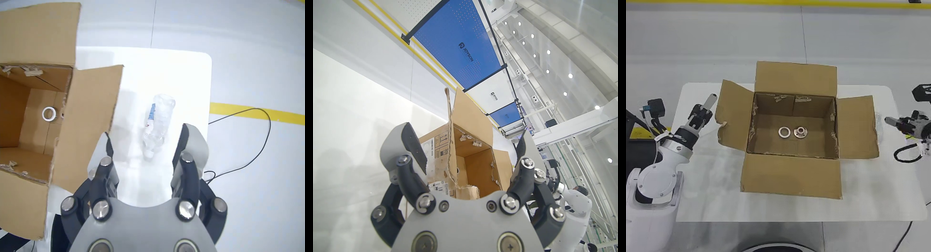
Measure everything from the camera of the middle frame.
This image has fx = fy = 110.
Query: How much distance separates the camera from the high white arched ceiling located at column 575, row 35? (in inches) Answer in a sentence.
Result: The z-distance from the camera to the high white arched ceiling located at column 575, row 35 is 174.2 in.
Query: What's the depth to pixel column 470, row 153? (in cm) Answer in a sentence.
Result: The depth of pixel column 470, row 153 is 54.9 cm.
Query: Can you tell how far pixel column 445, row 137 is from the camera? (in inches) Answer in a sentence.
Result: In camera coordinates, pixel column 445, row 137 has a depth of 11.3 in.
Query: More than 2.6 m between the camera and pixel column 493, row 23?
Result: yes
